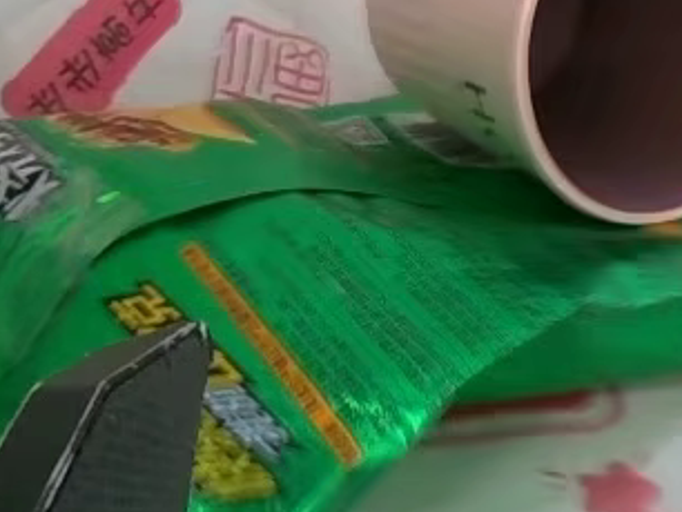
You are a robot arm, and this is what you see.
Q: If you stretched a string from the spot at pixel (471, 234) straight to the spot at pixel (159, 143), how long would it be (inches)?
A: Somewhere around 3.0 inches.
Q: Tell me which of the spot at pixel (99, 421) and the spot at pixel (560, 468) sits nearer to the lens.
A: The nearer one is the spot at pixel (99, 421).
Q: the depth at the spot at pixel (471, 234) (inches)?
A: The camera is 7.5 inches from the spot at pixel (471, 234).
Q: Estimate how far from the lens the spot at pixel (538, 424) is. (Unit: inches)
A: 7.5 inches from the camera.
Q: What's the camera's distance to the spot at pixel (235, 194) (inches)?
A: I'd estimate 7.5 inches.
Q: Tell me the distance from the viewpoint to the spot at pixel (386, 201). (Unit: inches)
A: Roughly 7.8 inches.
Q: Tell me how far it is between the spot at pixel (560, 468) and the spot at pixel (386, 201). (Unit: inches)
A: approx 2.7 inches
